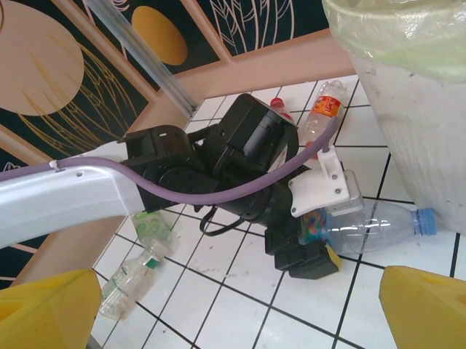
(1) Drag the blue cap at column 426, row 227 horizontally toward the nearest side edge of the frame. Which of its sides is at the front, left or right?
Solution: right
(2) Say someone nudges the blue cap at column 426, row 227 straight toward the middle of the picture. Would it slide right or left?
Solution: left
